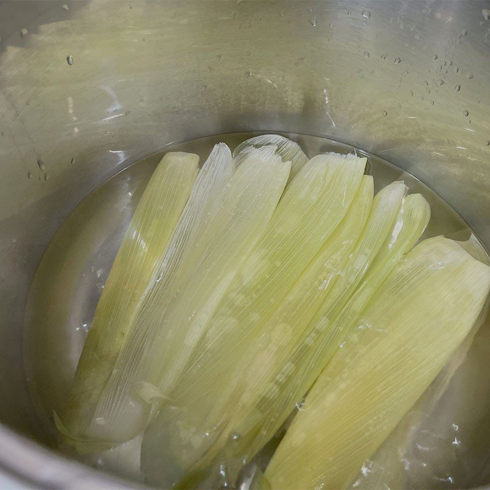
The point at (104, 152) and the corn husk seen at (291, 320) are 19 cm apart.
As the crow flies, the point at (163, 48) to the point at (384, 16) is 13 cm.
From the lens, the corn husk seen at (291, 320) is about 35 cm away.
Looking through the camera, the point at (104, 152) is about 46 cm away.
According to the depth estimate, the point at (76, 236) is 44 cm from the camera.
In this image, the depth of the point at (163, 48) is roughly 43 cm.
